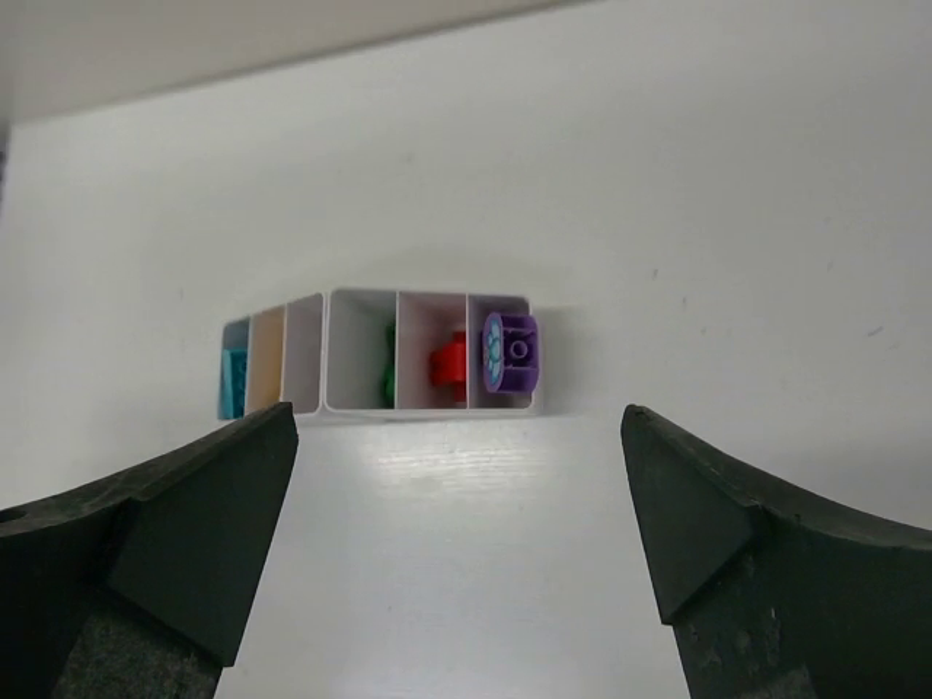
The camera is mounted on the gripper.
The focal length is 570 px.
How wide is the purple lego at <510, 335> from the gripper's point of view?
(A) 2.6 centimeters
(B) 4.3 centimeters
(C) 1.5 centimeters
(B)
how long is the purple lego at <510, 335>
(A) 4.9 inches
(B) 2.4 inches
(B)
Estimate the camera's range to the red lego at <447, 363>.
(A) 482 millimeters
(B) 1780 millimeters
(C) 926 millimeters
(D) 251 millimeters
(A)
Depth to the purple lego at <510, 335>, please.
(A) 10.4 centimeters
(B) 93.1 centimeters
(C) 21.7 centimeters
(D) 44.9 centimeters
(D)
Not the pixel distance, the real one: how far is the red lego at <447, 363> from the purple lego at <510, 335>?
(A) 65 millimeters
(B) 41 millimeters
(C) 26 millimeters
(A)
